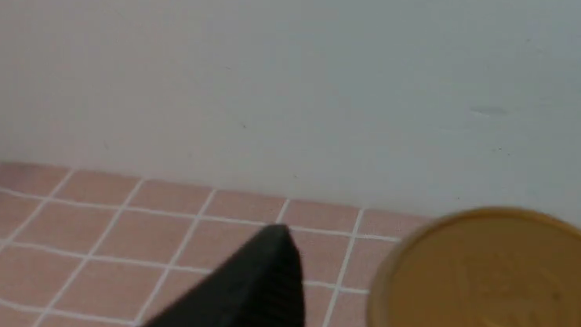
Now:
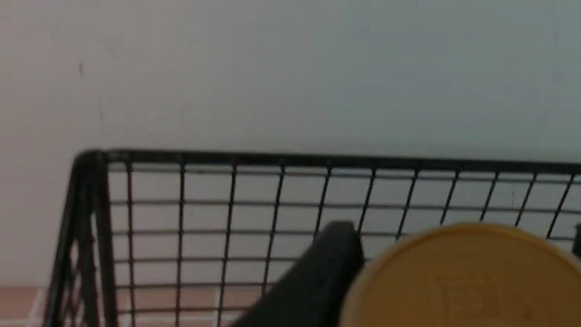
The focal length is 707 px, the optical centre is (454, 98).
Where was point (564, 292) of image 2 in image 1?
on the gripper
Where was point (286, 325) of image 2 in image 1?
on the gripper
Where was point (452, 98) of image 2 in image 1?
out of view
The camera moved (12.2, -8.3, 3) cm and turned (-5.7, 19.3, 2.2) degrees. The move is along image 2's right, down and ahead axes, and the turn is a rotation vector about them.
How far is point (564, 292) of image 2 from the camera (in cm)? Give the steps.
Match in image 1: it moves with the camera, so can't triangulate
Depth ≈ 8.9 cm
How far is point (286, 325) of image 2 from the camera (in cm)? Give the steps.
Match in image 1: it moves with the camera, so can't triangulate
Depth ≈ 8.2 cm
